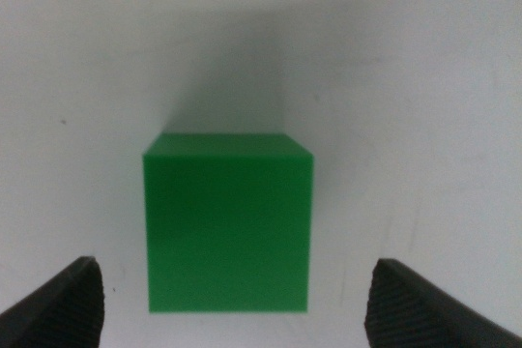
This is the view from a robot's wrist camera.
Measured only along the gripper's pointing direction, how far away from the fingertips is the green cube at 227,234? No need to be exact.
Estimated 1 inch.
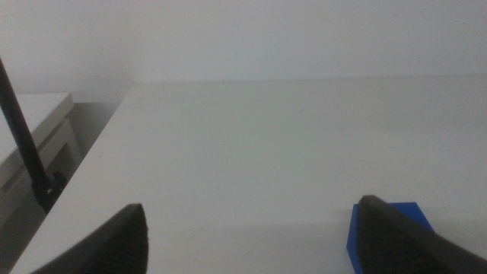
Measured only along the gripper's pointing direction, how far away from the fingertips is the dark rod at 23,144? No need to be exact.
Estimated 11 inches.
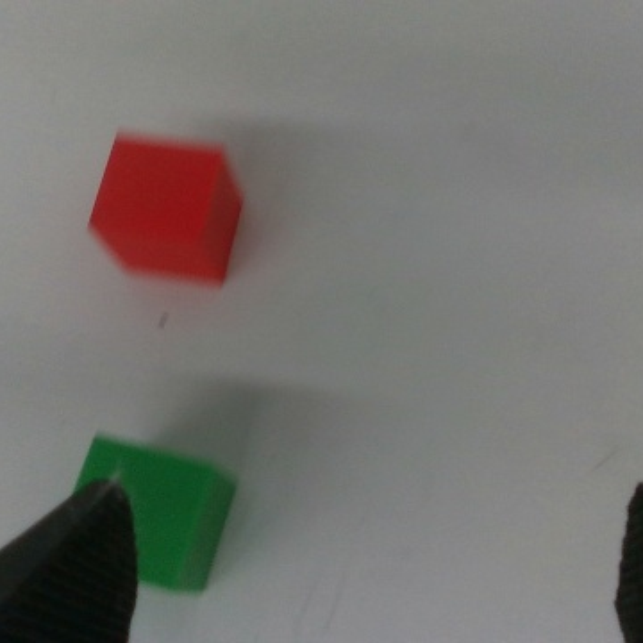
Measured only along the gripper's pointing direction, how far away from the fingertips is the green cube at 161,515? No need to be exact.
Estimated 6 inches.
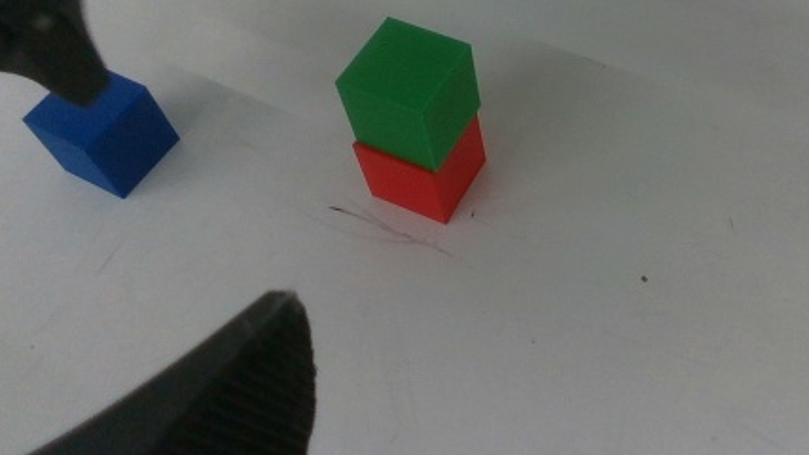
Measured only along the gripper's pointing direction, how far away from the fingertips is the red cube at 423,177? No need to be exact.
Estimated 12 inches.
